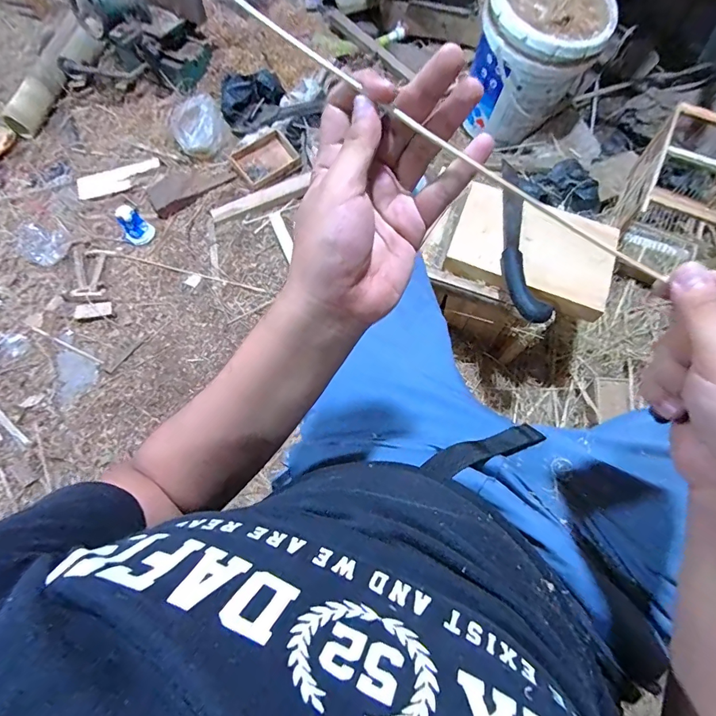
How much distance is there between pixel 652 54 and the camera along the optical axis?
4.301 ft

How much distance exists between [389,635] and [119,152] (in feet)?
4.761

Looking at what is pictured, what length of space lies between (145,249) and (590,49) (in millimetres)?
1163

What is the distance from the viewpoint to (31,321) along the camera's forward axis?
977 mm

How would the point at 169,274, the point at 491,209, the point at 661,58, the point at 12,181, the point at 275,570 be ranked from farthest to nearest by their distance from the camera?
1. the point at 661,58
2. the point at 12,181
3. the point at 169,274
4. the point at 491,209
5. the point at 275,570

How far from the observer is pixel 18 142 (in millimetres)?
1225

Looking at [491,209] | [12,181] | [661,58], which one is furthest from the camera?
[661,58]

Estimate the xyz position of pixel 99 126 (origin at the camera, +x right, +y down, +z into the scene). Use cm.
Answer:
(-77.4, -69.7, 128.5)

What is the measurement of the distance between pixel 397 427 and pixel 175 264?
86.8 cm

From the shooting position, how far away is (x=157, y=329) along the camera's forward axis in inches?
39.28

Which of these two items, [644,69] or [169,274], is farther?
[644,69]

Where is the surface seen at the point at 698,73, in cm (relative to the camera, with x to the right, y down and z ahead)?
(94.6, -78.8, 114.2)

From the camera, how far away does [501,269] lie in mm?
733

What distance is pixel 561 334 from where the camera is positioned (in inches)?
37.77

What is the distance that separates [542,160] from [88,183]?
1.257m

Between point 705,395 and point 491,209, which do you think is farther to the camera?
point 491,209

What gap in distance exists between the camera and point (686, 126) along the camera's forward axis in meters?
1.122

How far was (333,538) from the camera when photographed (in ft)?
0.809

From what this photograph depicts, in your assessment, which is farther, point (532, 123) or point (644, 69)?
point (644, 69)

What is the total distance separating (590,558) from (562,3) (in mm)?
1238

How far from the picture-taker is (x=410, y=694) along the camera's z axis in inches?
6.46

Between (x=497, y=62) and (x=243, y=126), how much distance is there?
710 millimetres

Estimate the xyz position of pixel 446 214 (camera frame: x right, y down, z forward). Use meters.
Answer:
(0.177, -0.286, 0.832)
